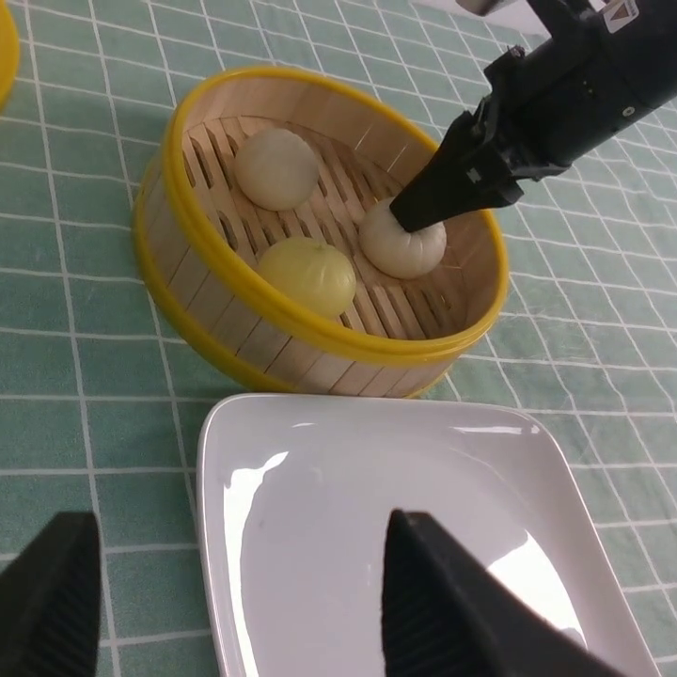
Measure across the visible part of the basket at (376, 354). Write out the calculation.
Physical span ≈ 20.2 cm
Edges: (169, 124), (452, 361)
Span in the image = √((452 - 169)² + (361 - 124)²) = 369 px
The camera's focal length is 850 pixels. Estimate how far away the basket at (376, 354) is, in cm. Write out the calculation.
Distance from the camera = focal length × physical span / span in the image = 850 × 20.2 / 369 = 46.5 cm
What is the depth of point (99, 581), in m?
0.116
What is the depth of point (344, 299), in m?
0.458
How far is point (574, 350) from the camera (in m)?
0.607
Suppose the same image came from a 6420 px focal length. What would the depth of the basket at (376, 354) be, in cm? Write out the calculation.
Distance from the camera = focal length × physical span / span in the image = 6420 × 20.2 / 369 = 351.4 cm
